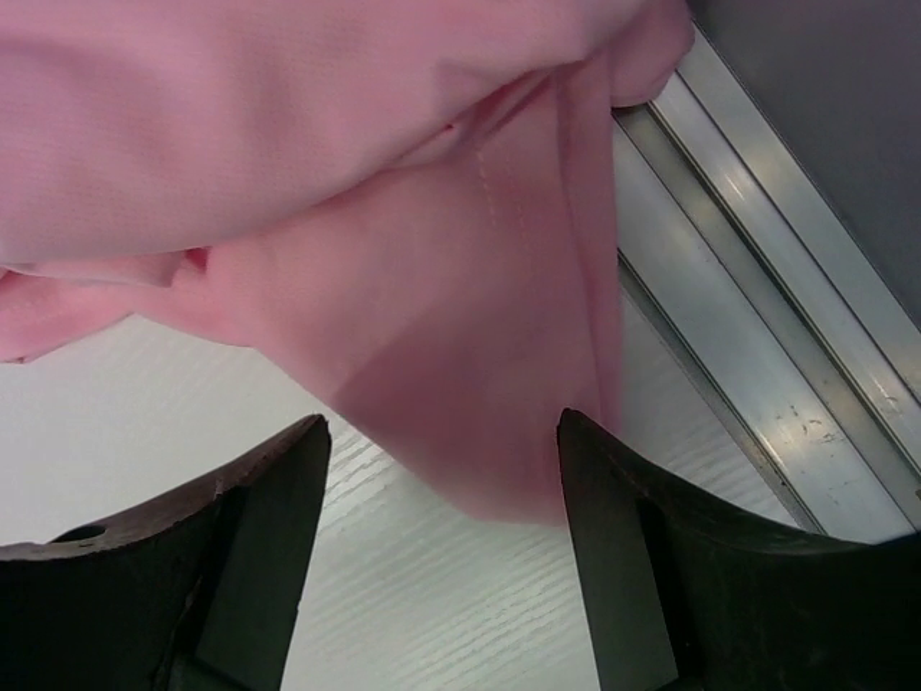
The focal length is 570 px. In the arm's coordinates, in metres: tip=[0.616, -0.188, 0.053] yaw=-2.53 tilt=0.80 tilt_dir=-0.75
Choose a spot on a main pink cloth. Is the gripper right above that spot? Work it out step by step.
Main pink cloth: pixel (187, 172)
Where the gripper would land: (449, 418)
Gap right in the image ~ -0.040 m
Gap up in the image ~ 0.058 m
Image right, in the arm's axes = (cos(yaw), sin(yaw)) = (cos(-2.53), sin(-2.53)) = (-0.819, -0.574)
Image up, in the arm's axes = (-sin(yaw), cos(yaw)) = (0.574, -0.819)
Move = gap right * image right + gap up * image up = -0.040 * (-0.819, -0.574) + 0.058 * (0.574, -0.819) = (0.066, -0.025) m
New position = tip + move = (0.616, -0.188) + (0.066, -0.025) = (0.682, -0.213) m
Length of the move = sqrt(0.066**2 + (-0.025)**2) = 0.071 m
Lined up (within 0.02 m)? 0.071 >= 0.02, so no
